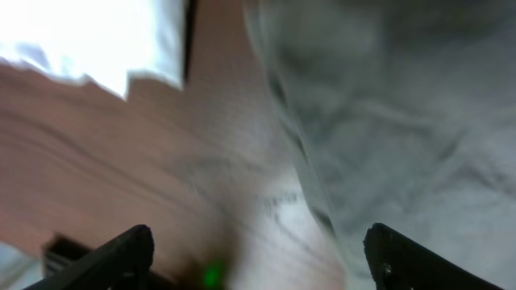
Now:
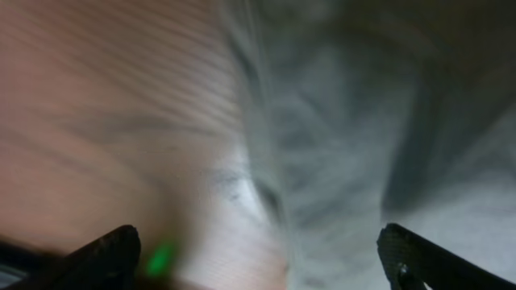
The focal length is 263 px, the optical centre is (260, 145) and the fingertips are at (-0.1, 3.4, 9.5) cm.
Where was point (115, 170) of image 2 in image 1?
[189, 198]
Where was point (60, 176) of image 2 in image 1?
[149, 203]
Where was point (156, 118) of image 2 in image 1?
[222, 158]
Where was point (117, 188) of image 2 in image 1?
[188, 213]
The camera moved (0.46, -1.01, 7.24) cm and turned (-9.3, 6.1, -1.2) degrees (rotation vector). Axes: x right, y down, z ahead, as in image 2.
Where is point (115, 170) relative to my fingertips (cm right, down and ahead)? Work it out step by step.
In image 1: (189, 198)
Lens distortion: small
Without the rotation = (189, 198) rotated by (9.3, -6.1, 1.2) degrees = (159, 154)
Shift in x = 159 - 115 = 44 px
Pixels from centre = 159 - 260 = -101 px
Depth = (focal length * move right - pixels from centre * move ahead) / shift = (263 * 0.46 - (-101) * 7.24) / 44 = (120.98 - (-731.24)) / 44 = 852.22 / 44 = 19.4 cm
Right of the camera = (x - centre x) * depth / focal length = (115 - 260) * 19.4 / 263 = -10.7 cm
Down from the camera = (y - centre y) * depth / focal length = (170 - 145) * 19.4 / 263 = 1.8 cm
From the fingertips = (right, down, depth) - fingertips = (-10.7, 1.8, 19.4) - (-0.1, 3.4, 9.5) = (-10.6, -1.6, 9.9) cm
Between the fingers? no
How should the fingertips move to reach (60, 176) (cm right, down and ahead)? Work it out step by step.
In image 1: (149, 203)
Lens distortion: small
Without the rotation = (149, 203) rotated by (9.3, -6.1, 1.2) degrees = (116, 159)
Shift in x = 116 - 60 = 56 px
Pixels from centre = 116 - 260 = -144 px
Depth = (focal length * move right - pixels from centre * move ahead) / shift = (263 * 0.46 - (-144) * 7.24) / 56 = (120.98 - (-1042.56)) / 56 = 1163.54 / 56 = 20.8 cm
Right of the camera: about -16.0 cm
Down from the camera: about 2.5 cm
From the fingertips = (right, down, depth) - fingertips = (-16.0, 2.5, 20.8) - (-0.1, 3.4, 9.5) = (-15.9, -0.9, 11.3) cm
Between the fingers? no
